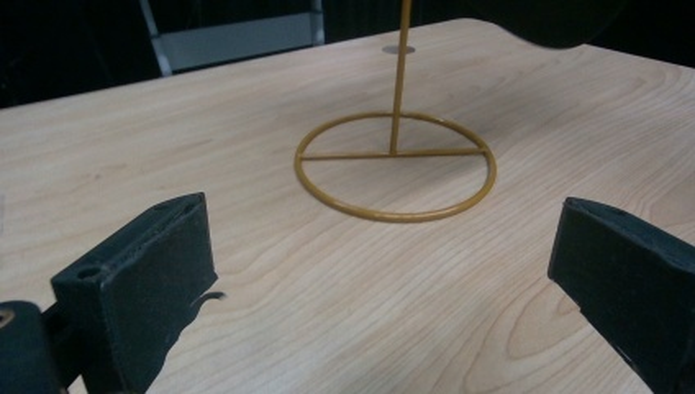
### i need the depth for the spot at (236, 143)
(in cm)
31.9

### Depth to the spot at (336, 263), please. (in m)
0.206

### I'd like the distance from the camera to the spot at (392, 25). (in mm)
2455

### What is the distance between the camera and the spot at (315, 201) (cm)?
25.2

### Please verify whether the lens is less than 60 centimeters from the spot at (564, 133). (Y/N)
Y

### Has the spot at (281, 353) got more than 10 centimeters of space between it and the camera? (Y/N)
Y

